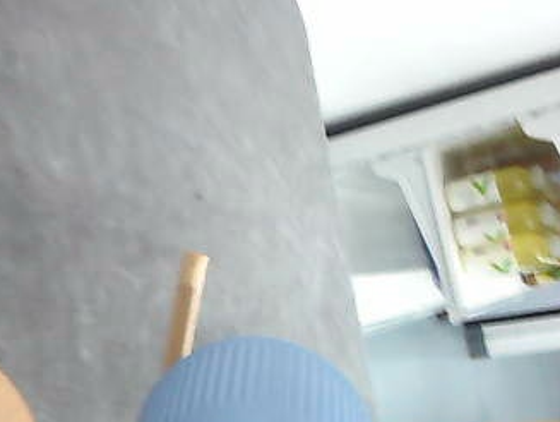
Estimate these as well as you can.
From the lens, the surface at (437, 71) is about 145.9 cm away.
The depth of the surface at (216, 0) is 81.1 cm.
The estimated distance from the surface at (362, 354) to the surface at (437, 71) is 66.5 cm.
Taking depth into account, the surface at (415, 206) and the surface at (216, 0) are 94.1 cm apart.
The camera sees the surface at (512, 50) at a depth of 144.4 cm.
